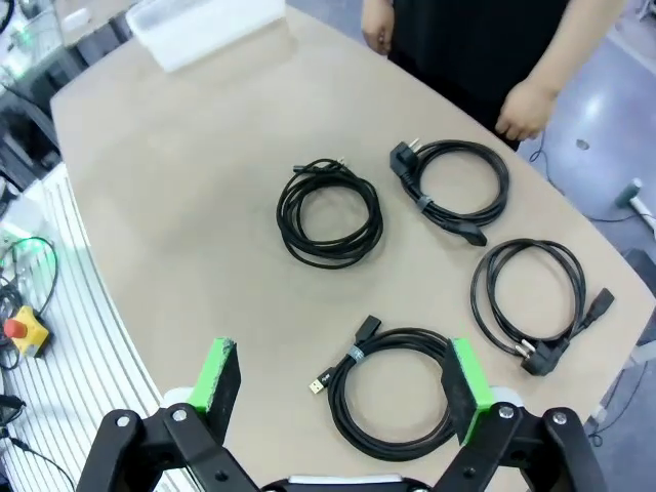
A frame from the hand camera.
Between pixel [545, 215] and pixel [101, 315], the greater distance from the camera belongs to pixel [101, 315].
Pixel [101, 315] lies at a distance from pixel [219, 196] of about 0.36 metres.
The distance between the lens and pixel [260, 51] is 0.65 metres.
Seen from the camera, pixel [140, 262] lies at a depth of 0.49 metres.
